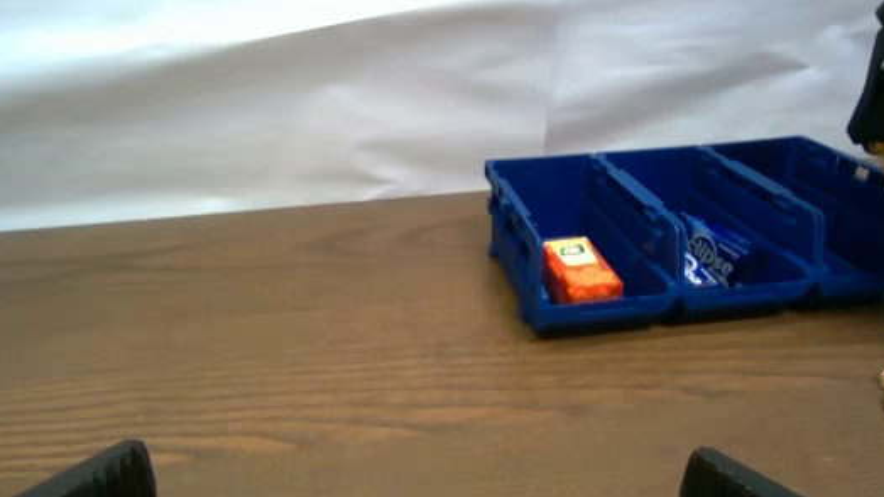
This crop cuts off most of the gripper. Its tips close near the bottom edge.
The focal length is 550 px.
The Euclidean distance from the gripper fingertips to the orange candy at pixel (x=580, y=281) is 311 mm.
